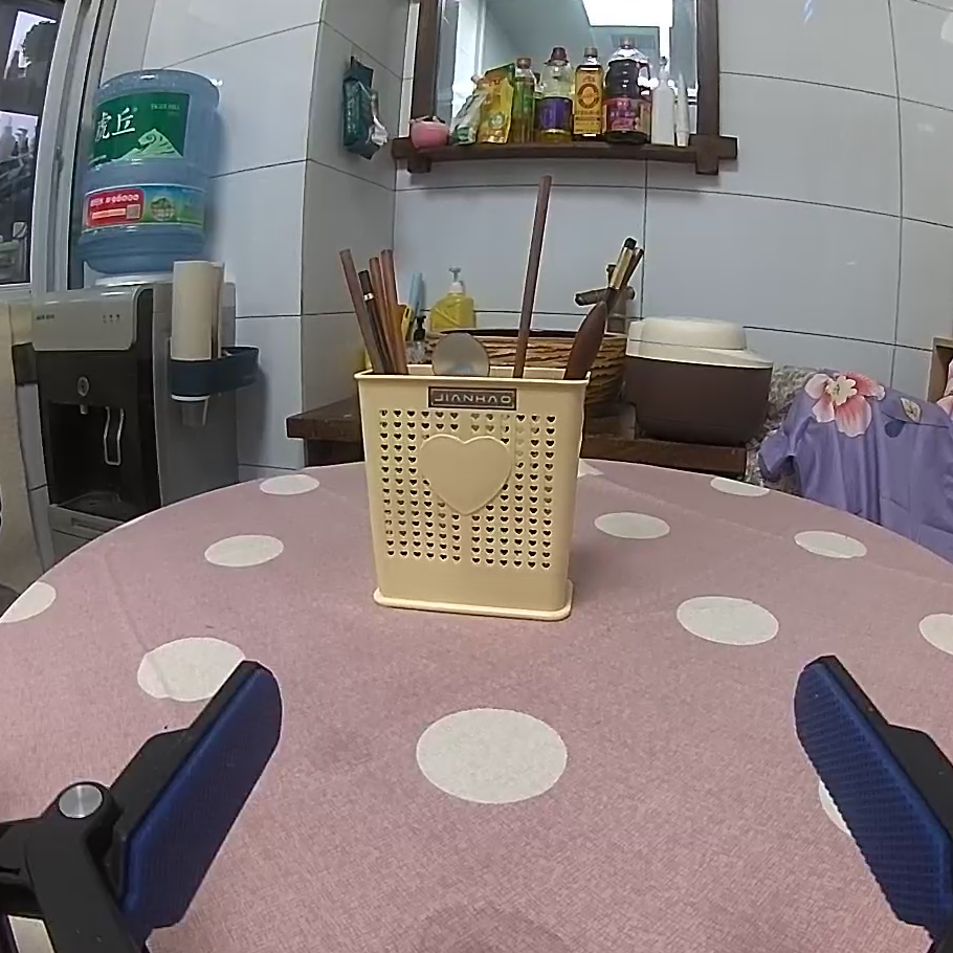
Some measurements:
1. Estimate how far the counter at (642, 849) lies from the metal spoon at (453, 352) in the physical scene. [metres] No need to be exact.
roughly 0.31 metres
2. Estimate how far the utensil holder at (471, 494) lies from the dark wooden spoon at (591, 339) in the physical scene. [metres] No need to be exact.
roughly 0.12 metres
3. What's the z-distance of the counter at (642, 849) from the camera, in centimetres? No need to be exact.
roughly 22 centimetres
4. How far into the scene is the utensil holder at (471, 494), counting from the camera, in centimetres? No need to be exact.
roughly 39 centimetres
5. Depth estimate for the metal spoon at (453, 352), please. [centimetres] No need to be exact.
roughly 41 centimetres
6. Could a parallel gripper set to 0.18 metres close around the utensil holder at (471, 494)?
yep
